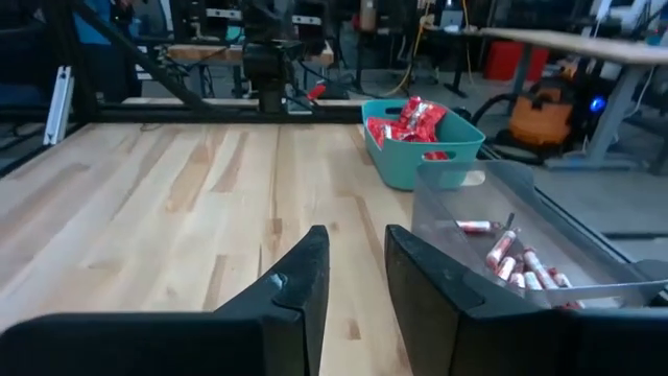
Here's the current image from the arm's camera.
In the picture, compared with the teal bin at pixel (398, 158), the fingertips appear lower.
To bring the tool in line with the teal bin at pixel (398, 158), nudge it right.
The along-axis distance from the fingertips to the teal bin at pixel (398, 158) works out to 34.0 cm.
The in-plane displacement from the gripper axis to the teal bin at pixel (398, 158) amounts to 7.7 cm right and 6.7 cm down.
